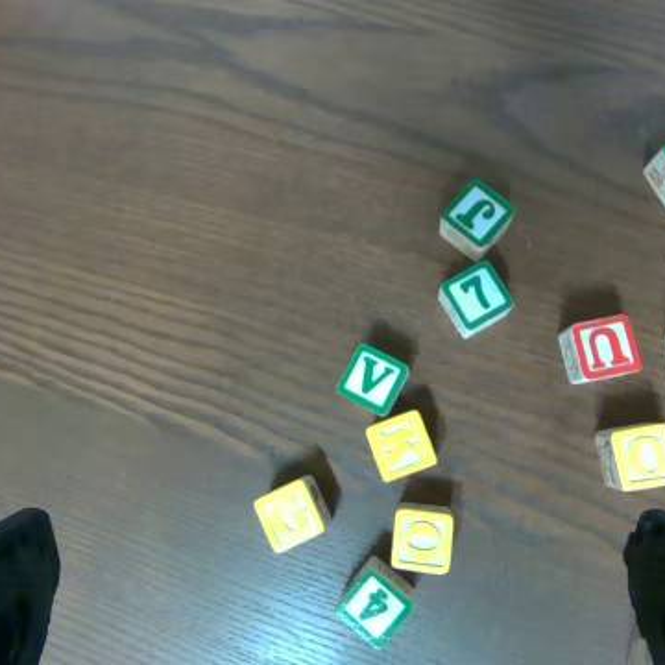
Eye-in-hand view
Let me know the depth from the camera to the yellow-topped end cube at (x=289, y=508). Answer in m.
~0.318m
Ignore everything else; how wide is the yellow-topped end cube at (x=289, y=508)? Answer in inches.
~1.3in
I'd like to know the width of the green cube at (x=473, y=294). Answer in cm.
~3.4cm
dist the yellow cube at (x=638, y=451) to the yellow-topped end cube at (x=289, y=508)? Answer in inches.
~7.1in
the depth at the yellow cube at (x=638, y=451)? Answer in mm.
~300mm
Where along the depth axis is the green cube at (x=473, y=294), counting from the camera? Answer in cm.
~32.3cm
